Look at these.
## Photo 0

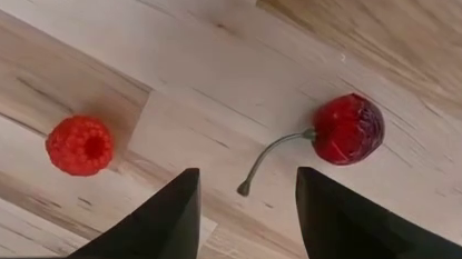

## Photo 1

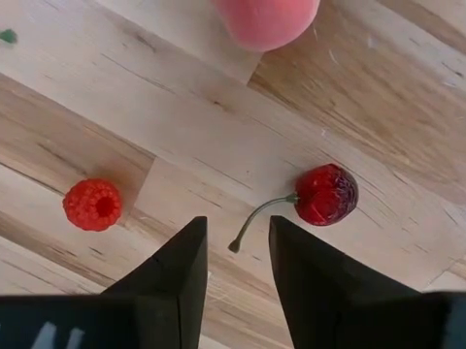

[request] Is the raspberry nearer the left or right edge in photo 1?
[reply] Left
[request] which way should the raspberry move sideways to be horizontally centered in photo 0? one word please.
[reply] Right
